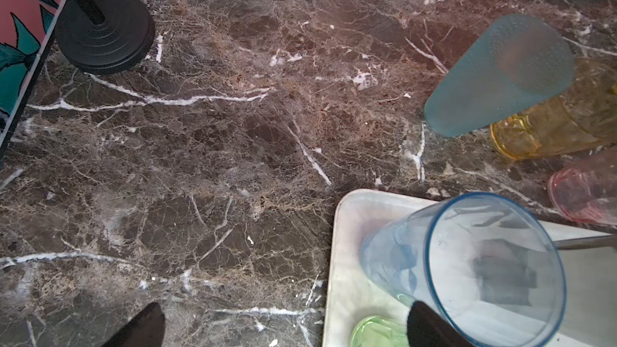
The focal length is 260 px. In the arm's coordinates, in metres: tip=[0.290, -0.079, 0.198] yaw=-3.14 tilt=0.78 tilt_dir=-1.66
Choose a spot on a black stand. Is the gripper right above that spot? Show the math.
Black stand: at (106, 27)
Going straight down, the gripper lands at: (268, 278)
Error right in the image ≈ -0.202 m
Error up in the image ≈ 0.267 m
Image right, in the arm's axes = (cos(yaw), sin(yaw)) = (cos(-3.14), sin(-3.14)) = (-1.000, -0.002)
Image up, in the arm's axes = (-sin(yaw), cos(yaw)) = (0.002, -1.000)
Move = error right × image right + error up × image up = -0.202 × (-1.000, -0.002) + 0.267 × (0.002, -1.000) = (0.203, -0.267) m
New position = tip + move = (0.290, -0.079) + (0.203, -0.267) = (0.493, -0.346) m
Length of the move = √(0.203² + (-0.267)²) = 0.335 m
Lined up (within 0.02 m)? 0.335 ≥ 0.02, so no
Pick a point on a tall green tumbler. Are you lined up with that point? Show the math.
Tall green tumbler: at (516, 67)
Going straight down, the gripper lands at: (268, 278)
Error right in the image ≈ 0.204 m
Error up in the image ≈ 0.163 m
Image right, in the arm's axes = (cos(yaw), sin(yaw)) = (cos(-3.14), sin(-3.14)) = (-1.000, -0.002)
Image up, in the arm's axes = (-sin(yaw), cos(yaw)) = (0.002, -1.000)
Move = error right × image right + error up × image up = 0.204 × (-1.000, -0.002) + 0.163 × (0.002, -1.000) = (-0.204, -0.163) m
New position = tip + move = (0.290, -0.079) + (-0.204, -0.163) = (0.086, -0.242) m
Length of the move = √((-0.204)² + (-0.163)²) = 0.261 m
Lined up (within 0.02 m)? 0.261 ≥ 0.02, so no
